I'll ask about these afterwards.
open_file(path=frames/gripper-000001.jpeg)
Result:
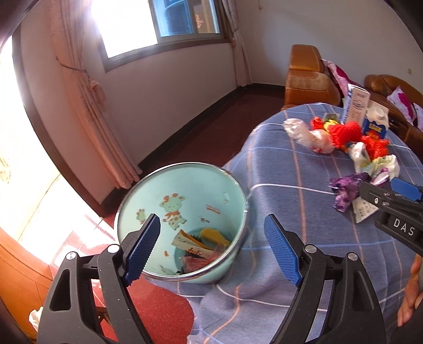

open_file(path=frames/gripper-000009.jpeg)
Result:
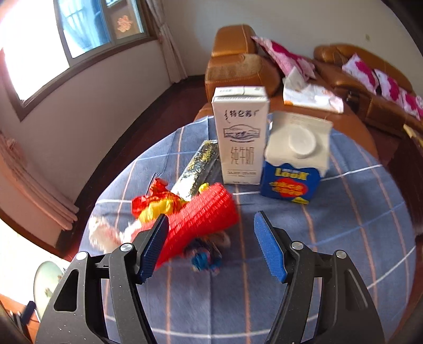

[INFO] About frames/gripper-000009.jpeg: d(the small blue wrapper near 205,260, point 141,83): 189 centimetres
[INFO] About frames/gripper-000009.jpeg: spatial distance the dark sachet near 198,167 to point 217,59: 94 centimetres
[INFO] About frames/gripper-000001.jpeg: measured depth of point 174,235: 41 centimetres
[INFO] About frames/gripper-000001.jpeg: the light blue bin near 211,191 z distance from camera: 34 centimetres
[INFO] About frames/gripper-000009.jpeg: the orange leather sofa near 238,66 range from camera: 78 centimetres
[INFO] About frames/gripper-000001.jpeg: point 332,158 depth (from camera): 26 centimetres
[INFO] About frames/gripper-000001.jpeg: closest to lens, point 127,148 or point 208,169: point 208,169
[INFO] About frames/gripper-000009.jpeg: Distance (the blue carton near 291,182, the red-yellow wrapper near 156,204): 16 centimetres
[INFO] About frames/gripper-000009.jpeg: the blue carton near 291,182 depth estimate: 18 centimetres
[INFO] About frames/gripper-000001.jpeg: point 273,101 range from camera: 205 centimetres
